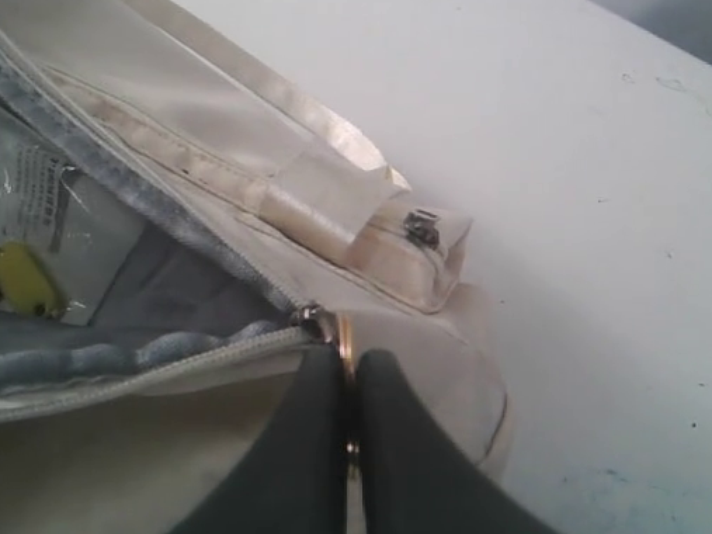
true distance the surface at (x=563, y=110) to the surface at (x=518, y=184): 64 mm
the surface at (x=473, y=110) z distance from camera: 464 mm
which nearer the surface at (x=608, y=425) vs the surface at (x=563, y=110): the surface at (x=608, y=425)
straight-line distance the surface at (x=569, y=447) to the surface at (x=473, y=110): 219 mm
